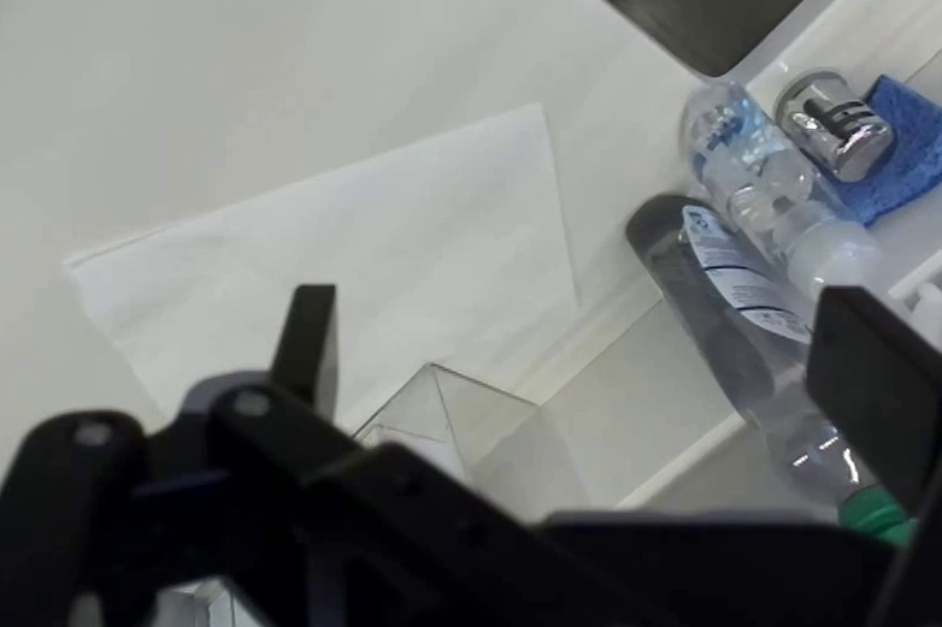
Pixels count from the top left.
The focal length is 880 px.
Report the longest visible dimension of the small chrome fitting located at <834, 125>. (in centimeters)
6.6

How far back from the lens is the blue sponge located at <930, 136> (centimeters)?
49.0

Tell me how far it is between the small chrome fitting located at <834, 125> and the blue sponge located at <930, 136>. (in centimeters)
5.1

